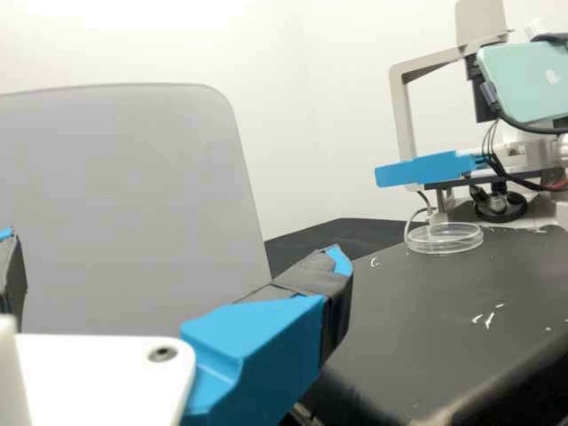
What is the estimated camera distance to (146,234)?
13.69 inches

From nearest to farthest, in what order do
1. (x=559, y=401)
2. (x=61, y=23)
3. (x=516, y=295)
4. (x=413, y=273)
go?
(x=559, y=401) → (x=516, y=295) → (x=413, y=273) → (x=61, y=23)

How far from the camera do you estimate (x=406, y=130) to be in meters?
0.56

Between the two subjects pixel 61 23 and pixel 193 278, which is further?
pixel 61 23

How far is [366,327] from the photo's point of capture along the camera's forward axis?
0.870 ft

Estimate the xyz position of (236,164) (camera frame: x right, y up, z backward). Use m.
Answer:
(-0.046, 0.050, -0.398)

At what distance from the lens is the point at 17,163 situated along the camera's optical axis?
0.30 metres

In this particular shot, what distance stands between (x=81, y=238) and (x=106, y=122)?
9.7 cm

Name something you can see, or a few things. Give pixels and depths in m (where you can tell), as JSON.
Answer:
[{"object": "dish", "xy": [444, 236]}, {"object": "white appliance", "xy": [134, 177], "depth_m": 0.344}]

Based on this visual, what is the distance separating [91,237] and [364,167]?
84.1cm

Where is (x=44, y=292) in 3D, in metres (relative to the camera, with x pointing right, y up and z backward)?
(-0.181, -0.060, -0.308)

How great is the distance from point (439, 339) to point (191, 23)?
38.27 inches

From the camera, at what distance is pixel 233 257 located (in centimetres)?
39.3

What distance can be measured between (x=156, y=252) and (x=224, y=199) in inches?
3.24

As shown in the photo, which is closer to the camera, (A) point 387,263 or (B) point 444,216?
(A) point 387,263

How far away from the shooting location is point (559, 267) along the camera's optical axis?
28.9cm

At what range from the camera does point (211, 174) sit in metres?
0.38

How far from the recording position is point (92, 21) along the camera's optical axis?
866mm
